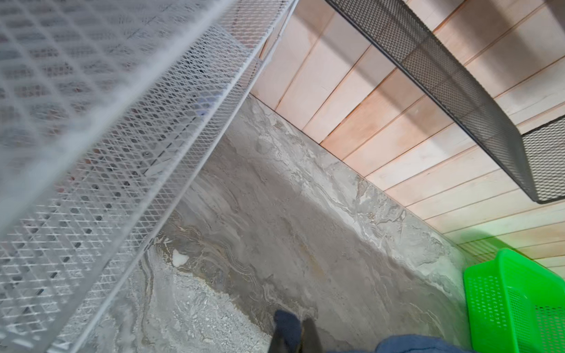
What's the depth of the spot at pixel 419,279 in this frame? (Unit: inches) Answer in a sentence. Relative to the camera, the spot at pixel 419,279 sits at a depth of 18.8 inches.
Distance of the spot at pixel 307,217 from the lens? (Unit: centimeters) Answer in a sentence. The spot at pixel 307,217 lies at roughly 41.2 centimeters from the camera.
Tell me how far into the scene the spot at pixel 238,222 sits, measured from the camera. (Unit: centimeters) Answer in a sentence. From where the picture was taken, the spot at pixel 238,222 is about 35.6 centimeters away.
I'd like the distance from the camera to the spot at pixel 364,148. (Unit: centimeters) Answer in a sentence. In this image, the depth of the spot at pixel 364,148 is roughly 48.2 centimeters.
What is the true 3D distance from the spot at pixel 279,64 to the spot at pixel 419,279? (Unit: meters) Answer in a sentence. Measured in 3D, the distance from the spot at pixel 279,64 to the spot at pixel 419,279 is 0.500 meters.
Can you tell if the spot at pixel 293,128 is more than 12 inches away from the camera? yep
